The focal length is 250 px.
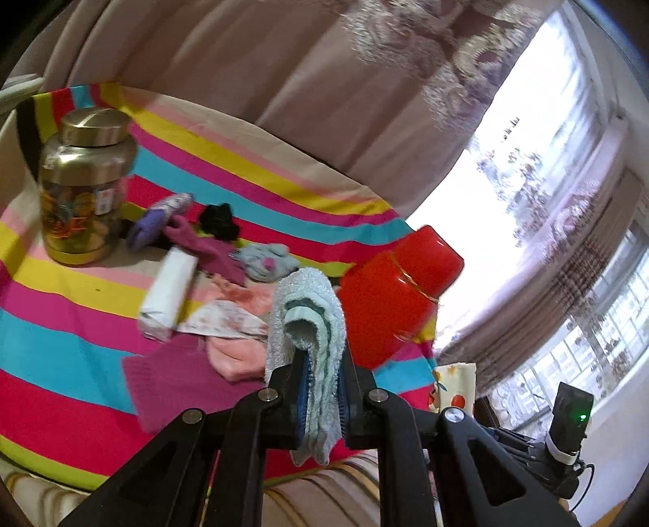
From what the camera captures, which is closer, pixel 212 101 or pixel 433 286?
pixel 433 286

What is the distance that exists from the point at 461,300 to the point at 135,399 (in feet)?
4.828

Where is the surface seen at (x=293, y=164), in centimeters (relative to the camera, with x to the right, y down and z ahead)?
(-6.6, -28.1, 56.2)

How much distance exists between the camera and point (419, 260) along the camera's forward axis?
273 mm

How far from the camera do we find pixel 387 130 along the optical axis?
1.840 ft

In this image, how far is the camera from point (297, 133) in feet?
1.720

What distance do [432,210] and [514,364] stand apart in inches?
52.52

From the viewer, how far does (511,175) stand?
0.758 m

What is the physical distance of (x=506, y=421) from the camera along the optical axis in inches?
54.00

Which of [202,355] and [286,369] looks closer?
[286,369]

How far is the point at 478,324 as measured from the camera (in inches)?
43.42

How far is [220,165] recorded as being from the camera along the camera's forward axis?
47.7 centimetres

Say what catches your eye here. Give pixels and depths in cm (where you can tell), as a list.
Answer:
- white roll (168,292): 23.7 cm
- striped tablecloth (61,349)
- folded light-blue towel (306,320): 10.0 cm
- gold-lidded jar (83,187)

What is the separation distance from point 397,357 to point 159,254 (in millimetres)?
450

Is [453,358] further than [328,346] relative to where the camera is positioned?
Yes

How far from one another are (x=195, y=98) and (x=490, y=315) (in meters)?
1.452

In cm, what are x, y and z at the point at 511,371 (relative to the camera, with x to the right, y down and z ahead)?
(135.1, 65.2, 129.0)

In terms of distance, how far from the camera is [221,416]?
0.069 metres
